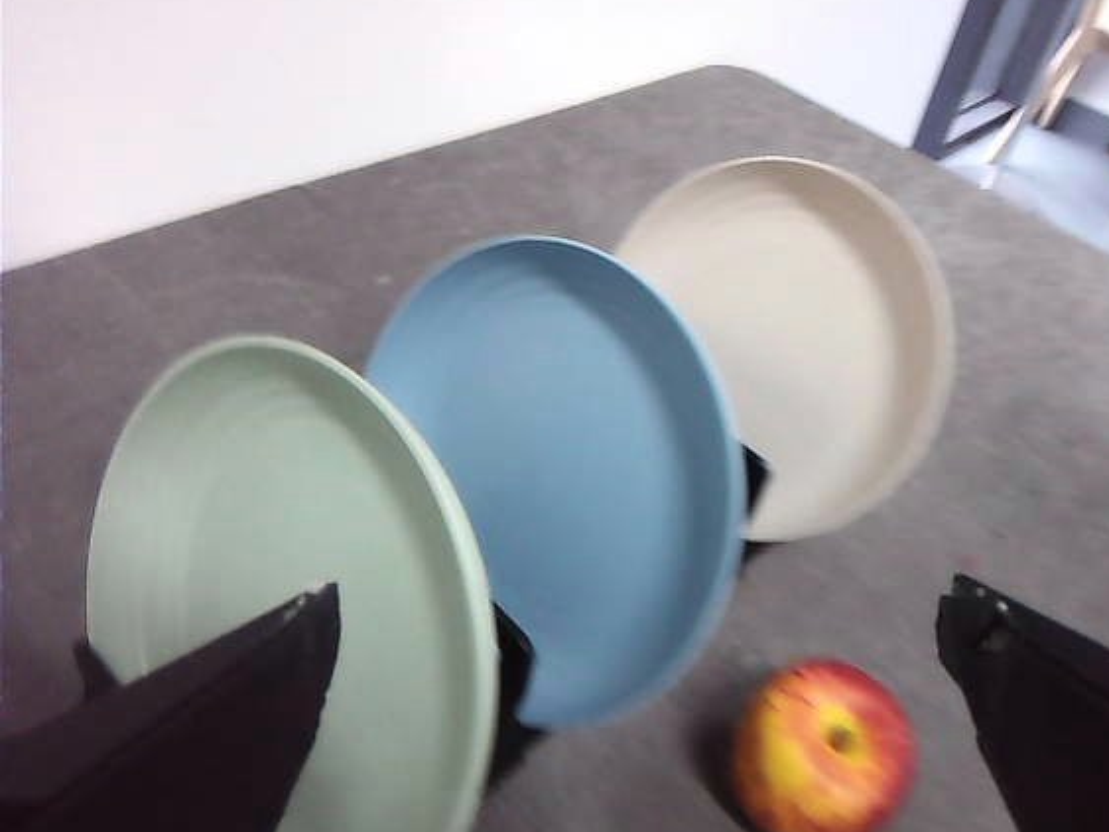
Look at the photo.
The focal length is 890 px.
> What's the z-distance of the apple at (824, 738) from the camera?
approximately 35.8 centimetres
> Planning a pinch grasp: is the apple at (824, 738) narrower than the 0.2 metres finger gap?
yes
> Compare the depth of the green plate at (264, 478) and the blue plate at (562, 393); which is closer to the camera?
the green plate
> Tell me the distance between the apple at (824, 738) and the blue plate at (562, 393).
approximately 18.0 centimetres
